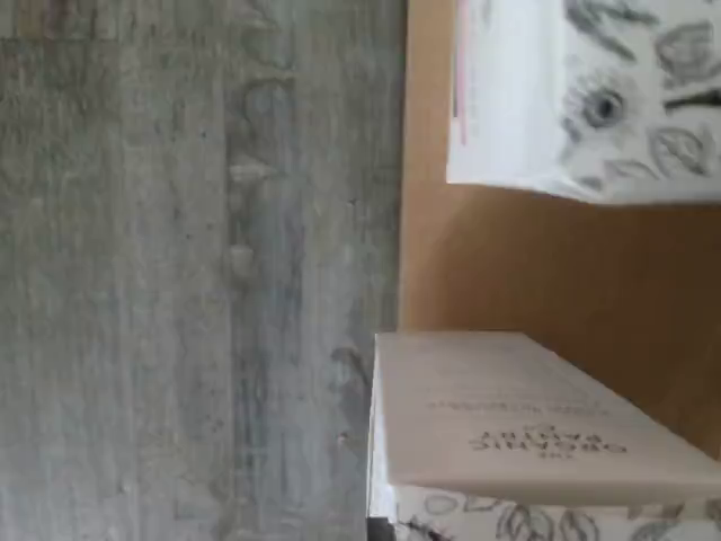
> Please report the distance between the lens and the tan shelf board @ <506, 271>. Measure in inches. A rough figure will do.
12
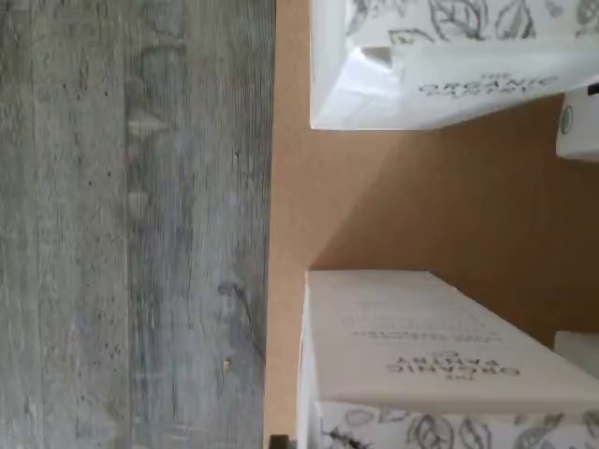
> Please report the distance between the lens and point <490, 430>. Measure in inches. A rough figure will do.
4
